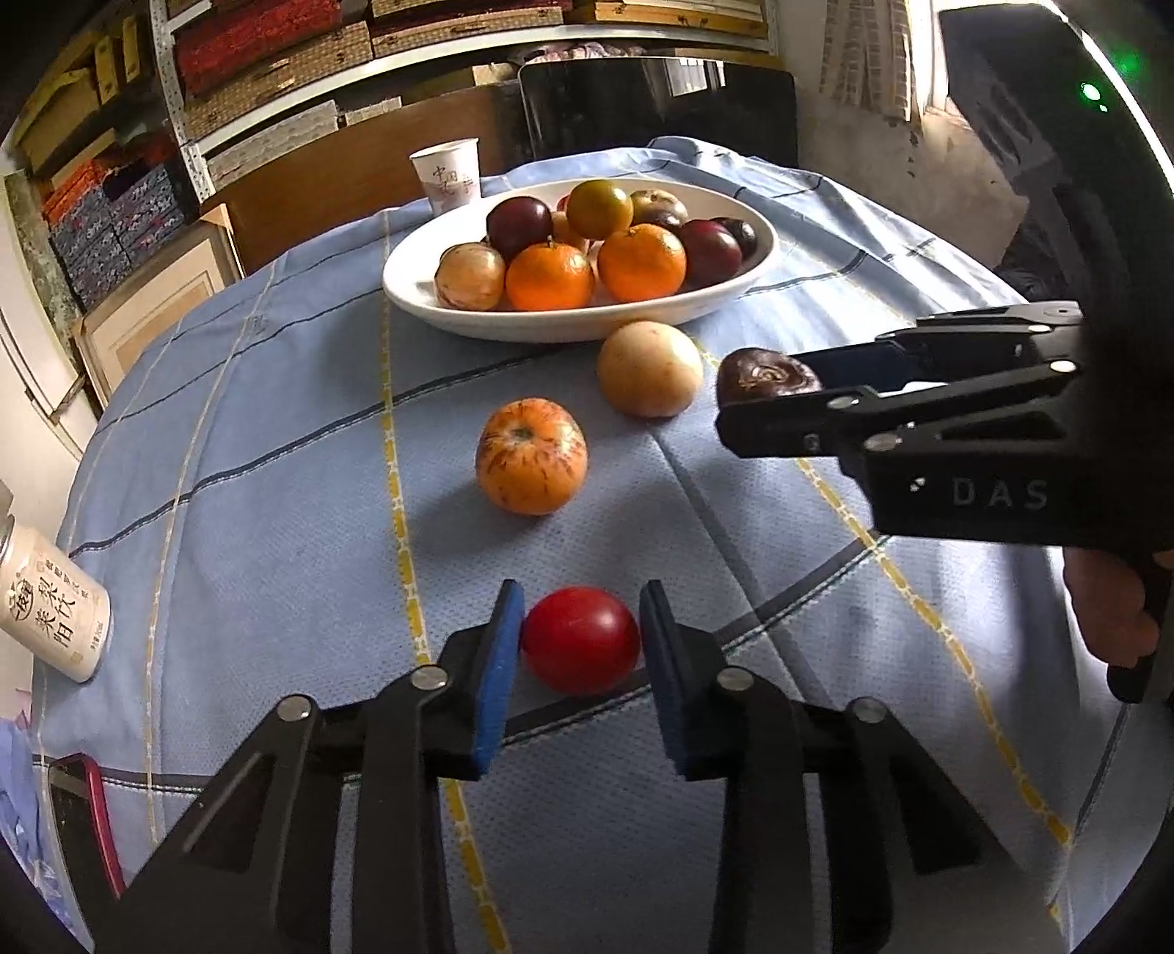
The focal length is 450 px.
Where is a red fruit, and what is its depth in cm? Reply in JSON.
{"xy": [580, 641], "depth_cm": 10.7}
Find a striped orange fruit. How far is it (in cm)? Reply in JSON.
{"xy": [531, 456], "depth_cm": 14.5}
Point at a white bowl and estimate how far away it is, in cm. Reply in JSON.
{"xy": [573, 315], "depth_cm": 18.3}
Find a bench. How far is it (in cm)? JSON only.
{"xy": [367, 161], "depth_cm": 88.8}
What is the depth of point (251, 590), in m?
0.154
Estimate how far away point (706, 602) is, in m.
0.138
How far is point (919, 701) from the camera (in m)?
0.101
